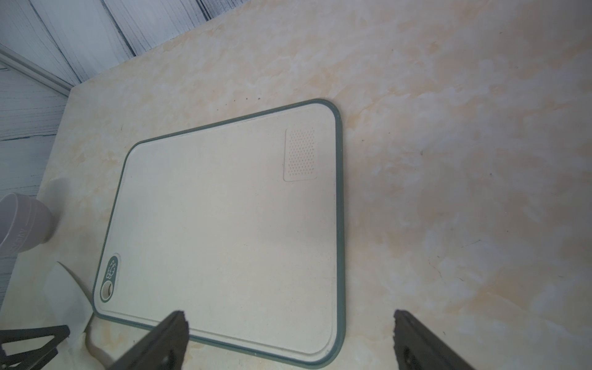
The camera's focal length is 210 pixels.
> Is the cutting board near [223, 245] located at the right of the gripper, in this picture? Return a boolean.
false
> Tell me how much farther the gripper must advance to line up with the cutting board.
about 14.2 cm
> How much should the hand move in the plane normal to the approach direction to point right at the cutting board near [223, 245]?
left 9.0 cm and down 9.0 cm
